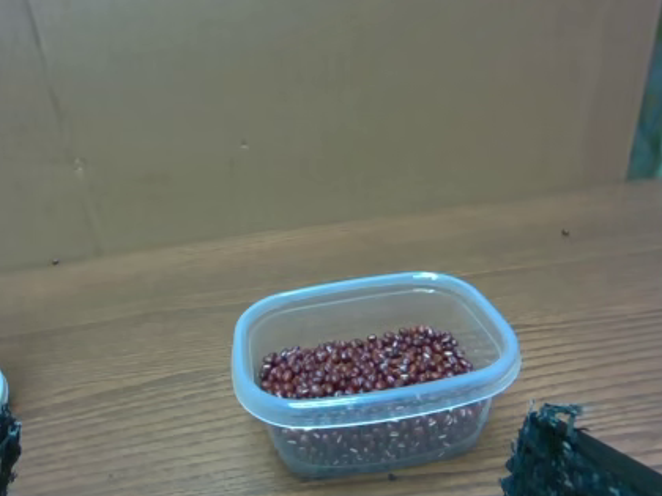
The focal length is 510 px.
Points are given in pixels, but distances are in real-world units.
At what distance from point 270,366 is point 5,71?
1.417 ft

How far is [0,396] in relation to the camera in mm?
351

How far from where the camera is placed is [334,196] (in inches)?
24.70

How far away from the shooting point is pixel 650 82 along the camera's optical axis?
0.636 meters

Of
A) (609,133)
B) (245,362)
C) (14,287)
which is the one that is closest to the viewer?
(245,362)

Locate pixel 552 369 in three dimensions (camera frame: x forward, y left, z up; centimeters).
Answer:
(38.0, -15.4, -8.6)

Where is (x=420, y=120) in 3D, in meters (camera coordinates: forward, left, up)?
(0.605, -0.100, 0.147)

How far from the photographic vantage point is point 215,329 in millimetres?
449

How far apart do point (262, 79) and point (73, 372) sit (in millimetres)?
353

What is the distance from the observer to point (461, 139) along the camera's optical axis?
2.048 feet

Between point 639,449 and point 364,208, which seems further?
point 364,208

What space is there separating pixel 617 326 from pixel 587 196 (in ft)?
0.911

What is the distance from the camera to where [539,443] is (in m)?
0.093

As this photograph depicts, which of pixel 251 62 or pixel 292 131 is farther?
pixel 292 131

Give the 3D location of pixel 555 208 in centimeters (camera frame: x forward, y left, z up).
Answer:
(62.7, -25.8, 4.6)

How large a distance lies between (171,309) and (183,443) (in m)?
0.178

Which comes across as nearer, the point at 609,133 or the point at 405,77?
the point at 405,77

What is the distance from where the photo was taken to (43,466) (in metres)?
0.318

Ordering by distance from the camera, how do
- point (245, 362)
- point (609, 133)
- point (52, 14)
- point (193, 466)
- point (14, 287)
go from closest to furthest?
point (245, 362) < point (193, 466) < point (52, 14) < point (14, 287) < point (609, 133)

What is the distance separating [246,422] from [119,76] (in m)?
0.389

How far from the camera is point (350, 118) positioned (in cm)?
58.9

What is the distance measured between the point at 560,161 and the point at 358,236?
0.891 feet

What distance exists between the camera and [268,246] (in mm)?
594
